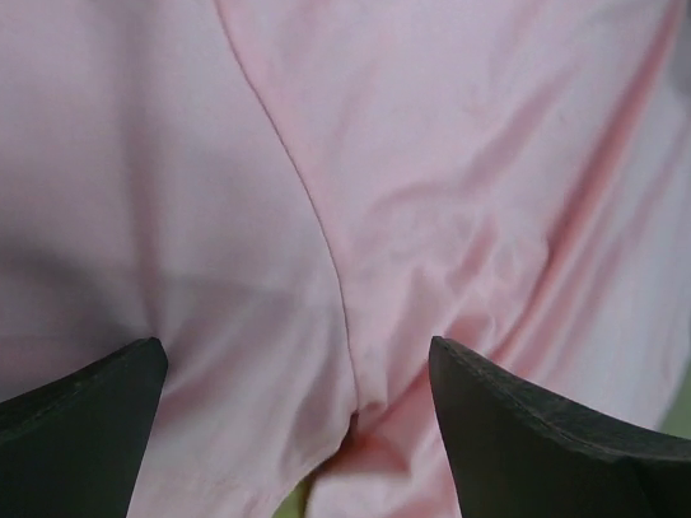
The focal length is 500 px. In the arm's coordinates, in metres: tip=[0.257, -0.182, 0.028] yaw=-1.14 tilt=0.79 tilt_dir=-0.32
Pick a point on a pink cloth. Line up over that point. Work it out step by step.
Pink cloth: at (297, 180)
Going straight down, the gripper lands at: (257, 325)
Gap right in the picture ≈ 0.018 m
Gap up in the picture ≈ 0.046 m
Picture right, in the arm's axes = (cos(yaw), sin(yaw)) = (cos(-1.14), sin(-1.14)) = (0.418, -0.909)
Picture up, in the arm's axes = (-sin(yaw), cos(yaw)) = (0.909, 0.418)
Move = gap right × picture right + gap up × picture up = 0.018 × (0.418, -0.909) + 0.046 × (0.909, 0.418) = (0.049, 0.003) m
Goal = tip + move = (0.257, -0.182) + (0.049, 0.003) = (0.306, -0.179) m
Distance to move = √(0.049² + 0.003²) = 0.049 m
Lined up to begin with (within 0.02 m)? 0.049 ≥ 0.02, so no
